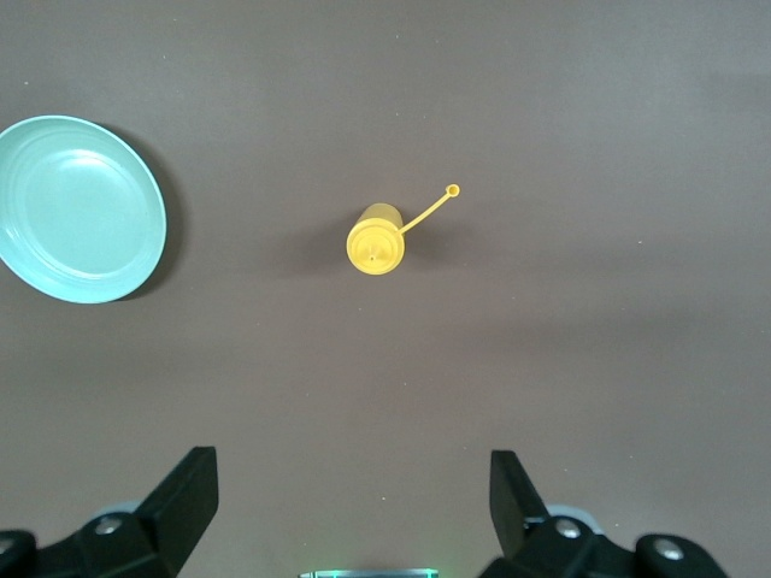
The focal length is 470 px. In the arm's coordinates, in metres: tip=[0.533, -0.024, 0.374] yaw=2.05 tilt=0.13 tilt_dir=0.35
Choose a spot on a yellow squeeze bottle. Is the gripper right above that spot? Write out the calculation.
Yellow squeeze bottle: at (376, 241)
Where the gripper would land: (380, 262)
Gap right in the image ≈ 0.001 m
Gap up in the image ≈ 0.046 m
Image right, in the arm's axes = (cos(yaw), sin(yaw)) = (cos(2.05), sin(2.05)) = (-0.461, 0.887)
Image up, in the arm's axes = (-sin(yaw), cos(yaw)) = (-0.887, -0.461)
Move = gap right × image right + gap up × image up = 0.001 × (-0.461, 0.887) + 0.046 × (-0.887, -0.461) = (-0.041, -0.020) m
Goal = tip + move = (0.533, -0.024) + (-0.041, -0.020) = (0.492, -0.044) m
Distance to move = √((-0.041)² + (-0.020)²) = 0.046 m
Lined up (within 0.02 m)? 0.046 ≥ 0.02, so no
